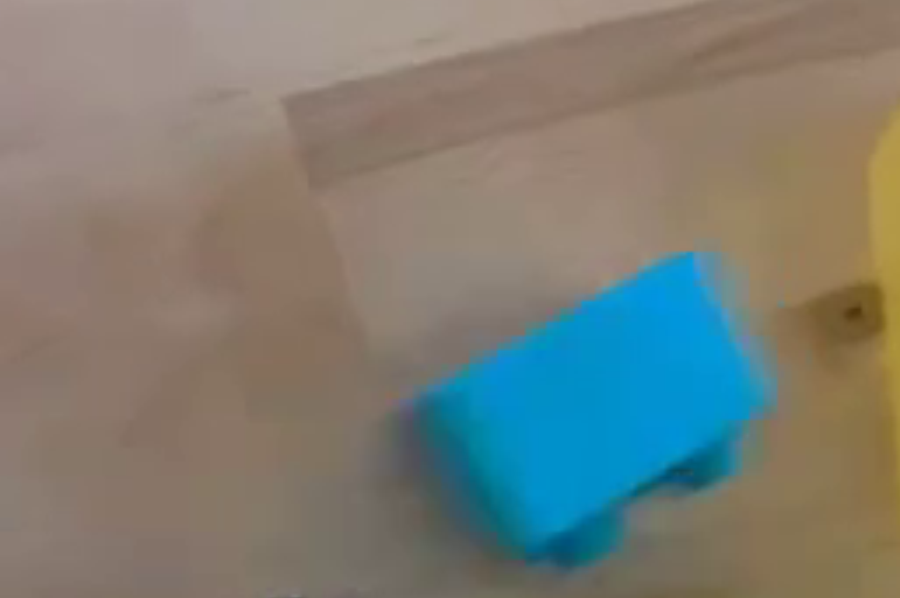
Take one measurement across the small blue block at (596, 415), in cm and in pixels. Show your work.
True size ≈ 2.0 cm
Endpoints: (546, 322), (641, 497)
Apparent size = √((641 - 546)² + (497 - 322)²) = 199 px
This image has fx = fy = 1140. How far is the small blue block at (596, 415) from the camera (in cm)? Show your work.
Depth = focal length × true size / apparent size = 1140 × 2.0 / 199 = 11.5 cm
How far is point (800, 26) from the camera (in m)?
0.160
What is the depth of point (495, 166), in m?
0.146
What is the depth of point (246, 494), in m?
0.135
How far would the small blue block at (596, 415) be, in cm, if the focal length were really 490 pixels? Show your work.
Depth = focal length × true size / apparent size = 490 × 2.0 / 199 = 4.9 cm
